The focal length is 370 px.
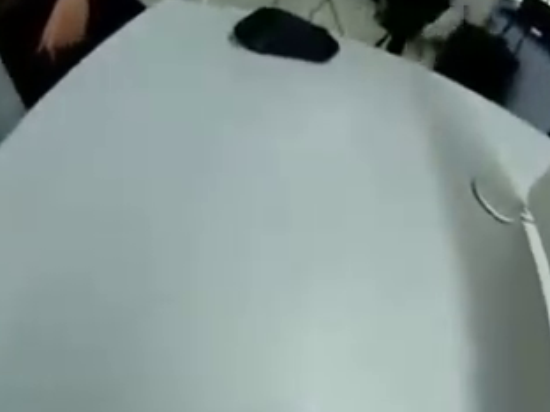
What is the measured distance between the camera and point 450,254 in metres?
0.215

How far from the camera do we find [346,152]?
25.4 cm

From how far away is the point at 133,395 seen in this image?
0.123m

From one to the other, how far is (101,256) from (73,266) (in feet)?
0.048

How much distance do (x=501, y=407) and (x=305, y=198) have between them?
0.163 m

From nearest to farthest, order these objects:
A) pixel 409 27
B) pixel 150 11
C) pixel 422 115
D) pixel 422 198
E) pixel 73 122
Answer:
pixel 73 122
pixel 422 198
pixel 422 115
pixel 150 11
pixel 409 27

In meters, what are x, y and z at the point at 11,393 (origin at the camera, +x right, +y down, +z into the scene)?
(-0.109, 0.068, 0.109)

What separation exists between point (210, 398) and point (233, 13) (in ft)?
1.304

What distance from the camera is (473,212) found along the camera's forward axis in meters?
0.251

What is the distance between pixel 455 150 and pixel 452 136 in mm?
23

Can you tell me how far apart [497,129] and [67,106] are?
426mm

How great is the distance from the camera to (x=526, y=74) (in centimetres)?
177.2

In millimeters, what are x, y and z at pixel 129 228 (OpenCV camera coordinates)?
(-71, 9, 174)

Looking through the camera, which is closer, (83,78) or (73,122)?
(73,122)

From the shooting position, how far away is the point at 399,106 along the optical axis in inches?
12.82

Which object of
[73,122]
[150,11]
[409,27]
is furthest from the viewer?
[409,27]

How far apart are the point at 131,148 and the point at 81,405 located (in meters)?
0.145

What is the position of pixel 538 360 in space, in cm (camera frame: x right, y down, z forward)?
(16.6, 9.0, 17.7)

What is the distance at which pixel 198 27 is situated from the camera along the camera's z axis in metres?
0.344

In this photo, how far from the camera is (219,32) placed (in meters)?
0.342

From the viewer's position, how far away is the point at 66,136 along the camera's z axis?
20.6 centimetres

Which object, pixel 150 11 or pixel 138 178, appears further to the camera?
pixel 150 11

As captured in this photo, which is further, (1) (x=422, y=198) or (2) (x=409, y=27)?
(2) (x=409, y=27)
